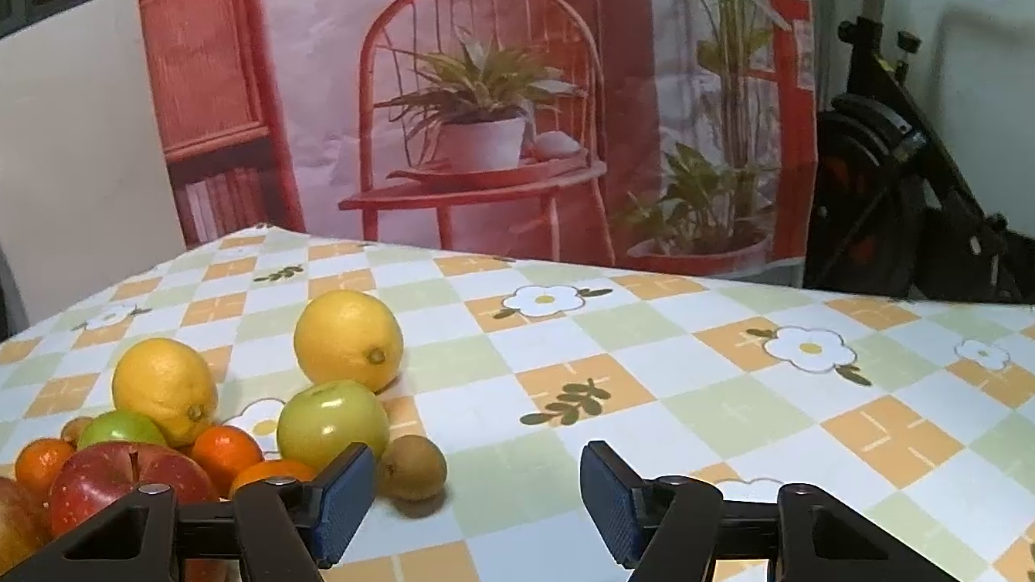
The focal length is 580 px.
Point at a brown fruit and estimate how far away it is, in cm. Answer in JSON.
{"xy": [411, 473], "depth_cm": 21.7}
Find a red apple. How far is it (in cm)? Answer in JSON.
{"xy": [102, 473], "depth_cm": 15.4}
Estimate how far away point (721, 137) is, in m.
1.013
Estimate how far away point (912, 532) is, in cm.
15.9
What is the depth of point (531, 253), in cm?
103.1
